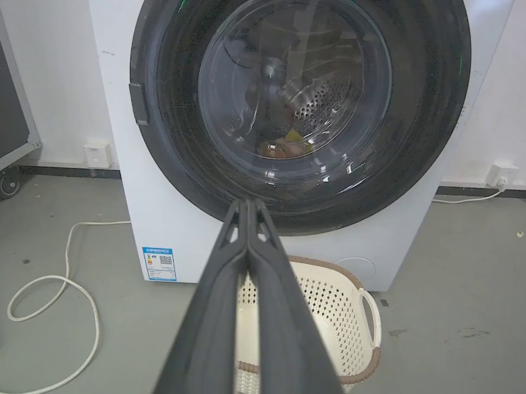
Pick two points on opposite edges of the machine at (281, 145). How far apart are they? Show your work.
Actual span: about 60.1 cm
Edge pixels: (116, 145), (455, 145)
Span in pixels = 455 - 116 = 339 px
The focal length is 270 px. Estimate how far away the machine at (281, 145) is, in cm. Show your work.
Distance from the camera = focal length * actual span / span in pixels = 270 * 60.1 / 339 = 47.9 cm
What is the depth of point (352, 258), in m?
0.607
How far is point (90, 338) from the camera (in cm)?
56.5
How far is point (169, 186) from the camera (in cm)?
52.0
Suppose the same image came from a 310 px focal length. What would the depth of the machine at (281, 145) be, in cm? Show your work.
Distance from the camera = focal length * actual span / span in pixels = 310 * 60.1 / 339 = 55.0 cm
